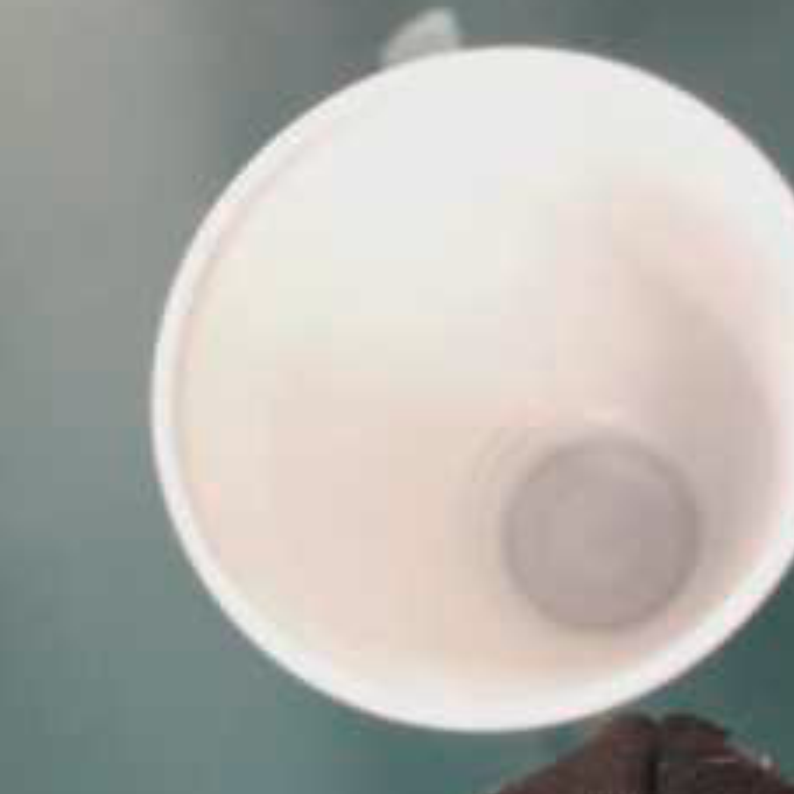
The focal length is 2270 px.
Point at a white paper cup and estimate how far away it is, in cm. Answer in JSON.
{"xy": [505, 390], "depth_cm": 31.5}
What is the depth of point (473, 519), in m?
0.323
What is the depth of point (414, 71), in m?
0.262
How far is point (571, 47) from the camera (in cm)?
34.1
